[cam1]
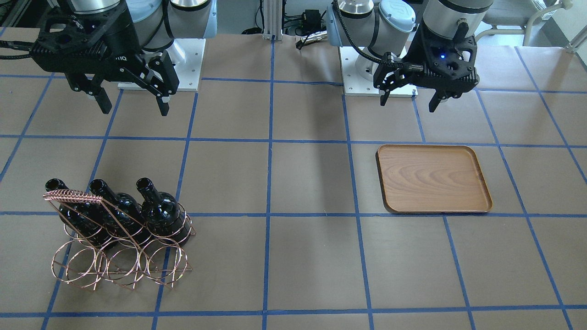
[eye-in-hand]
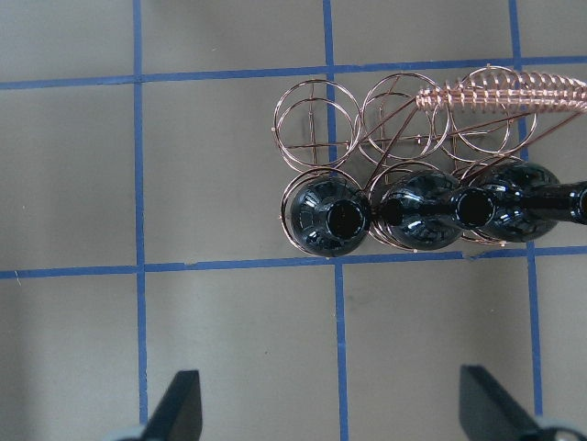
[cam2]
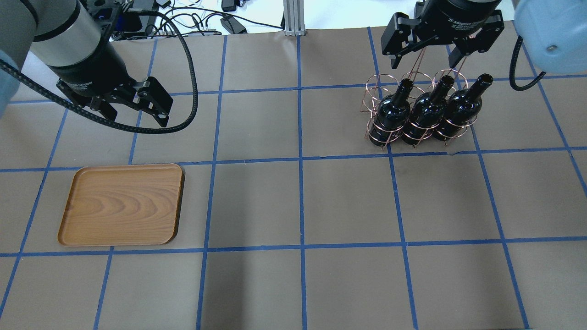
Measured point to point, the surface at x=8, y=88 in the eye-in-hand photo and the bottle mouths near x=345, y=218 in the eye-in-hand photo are 50.0cm apart.
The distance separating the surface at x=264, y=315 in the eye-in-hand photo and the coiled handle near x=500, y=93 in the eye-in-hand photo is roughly 38.7cm.
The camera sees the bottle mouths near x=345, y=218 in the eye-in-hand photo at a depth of 26.9cm.
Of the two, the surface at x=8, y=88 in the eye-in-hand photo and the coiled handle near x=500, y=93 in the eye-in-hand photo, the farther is the surface at x=8, y=88 in the eye-in-hand photo.
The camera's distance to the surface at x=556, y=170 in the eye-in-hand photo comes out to 52.0cm.
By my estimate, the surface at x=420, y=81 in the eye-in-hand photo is 52.7cm from the camera.
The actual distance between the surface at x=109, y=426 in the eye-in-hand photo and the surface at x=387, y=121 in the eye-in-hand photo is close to 50.5cm.
